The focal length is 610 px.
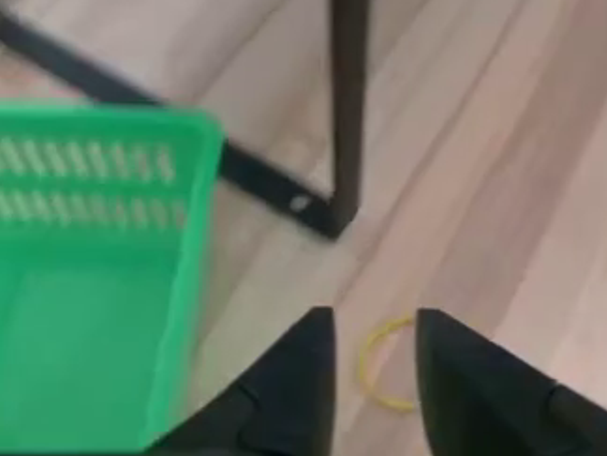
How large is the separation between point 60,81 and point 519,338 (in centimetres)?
20.8

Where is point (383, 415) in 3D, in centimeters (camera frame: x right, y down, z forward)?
(2.5, 5.8, 18.8)

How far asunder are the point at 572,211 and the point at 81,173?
0.171 meters

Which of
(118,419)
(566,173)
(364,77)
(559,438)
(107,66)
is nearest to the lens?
(559,438)

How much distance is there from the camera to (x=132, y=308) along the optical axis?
20.9 centimetres

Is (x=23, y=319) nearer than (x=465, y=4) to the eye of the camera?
Yes

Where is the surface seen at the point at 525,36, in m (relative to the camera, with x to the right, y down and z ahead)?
(0.095, -0.082, 0.257)

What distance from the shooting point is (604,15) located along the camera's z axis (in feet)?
0.852

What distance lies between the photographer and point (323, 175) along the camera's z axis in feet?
0.753

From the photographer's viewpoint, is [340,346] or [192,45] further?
[192,45]

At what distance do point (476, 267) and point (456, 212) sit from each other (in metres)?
0.022

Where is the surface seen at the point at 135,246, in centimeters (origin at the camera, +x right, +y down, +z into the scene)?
(-6.0, 0.7, 22.0)

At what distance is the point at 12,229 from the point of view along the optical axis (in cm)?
22.4

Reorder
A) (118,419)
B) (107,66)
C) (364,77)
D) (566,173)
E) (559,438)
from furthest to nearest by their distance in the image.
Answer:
(107,66) → (566,173) → (118,419) → (364,77) → (559,438)

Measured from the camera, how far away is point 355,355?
19.7cm

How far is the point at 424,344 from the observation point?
0.097 m

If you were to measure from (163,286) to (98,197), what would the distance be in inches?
1.46

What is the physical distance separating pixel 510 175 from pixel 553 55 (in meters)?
0.065

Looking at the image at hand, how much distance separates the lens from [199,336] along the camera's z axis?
0.667 ft

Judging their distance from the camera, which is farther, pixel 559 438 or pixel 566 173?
pixel 566 173

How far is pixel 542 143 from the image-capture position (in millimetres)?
231

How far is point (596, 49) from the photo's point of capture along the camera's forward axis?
9.90 inches

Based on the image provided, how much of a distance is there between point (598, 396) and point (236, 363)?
0.378 ft
